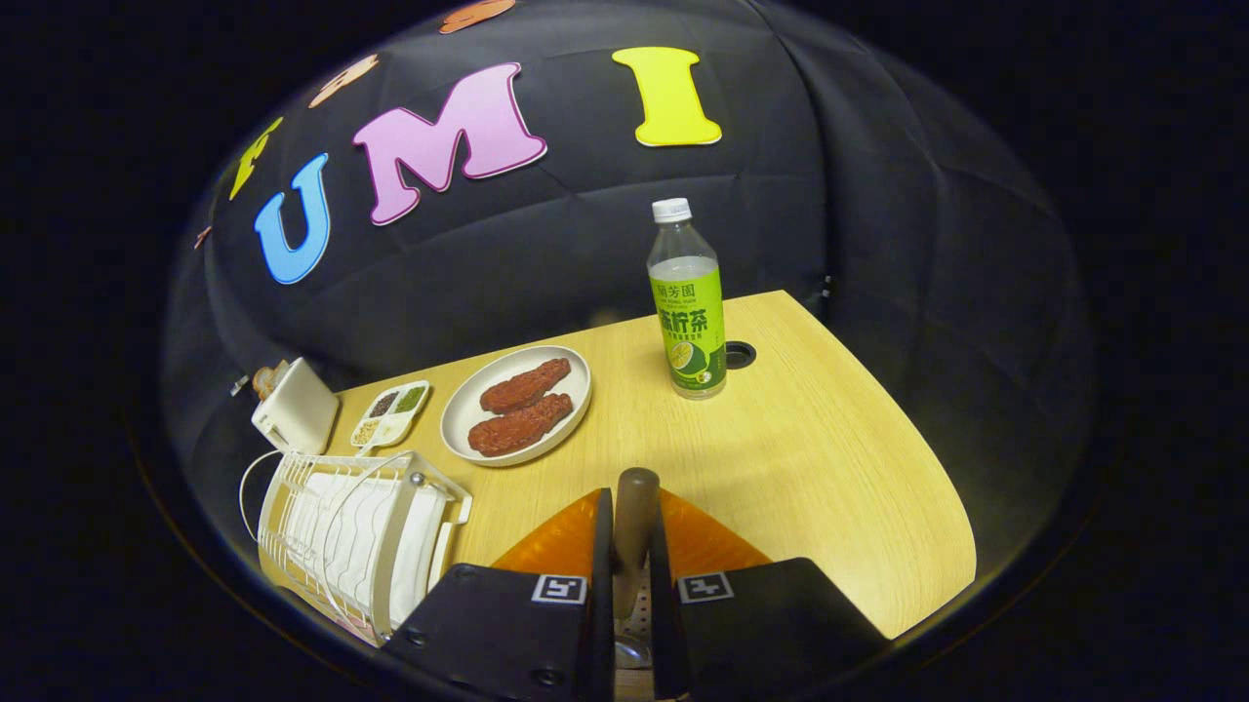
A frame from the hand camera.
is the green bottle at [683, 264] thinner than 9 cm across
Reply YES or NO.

YES.

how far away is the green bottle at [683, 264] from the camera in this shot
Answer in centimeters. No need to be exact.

24

